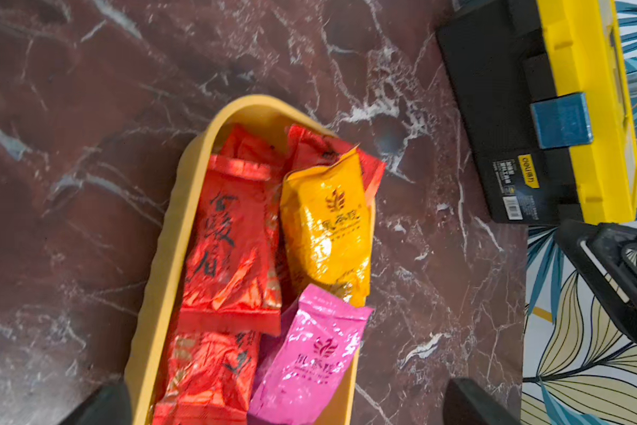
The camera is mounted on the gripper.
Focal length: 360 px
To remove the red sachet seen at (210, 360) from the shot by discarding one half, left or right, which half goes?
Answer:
left
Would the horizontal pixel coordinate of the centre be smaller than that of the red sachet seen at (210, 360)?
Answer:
no
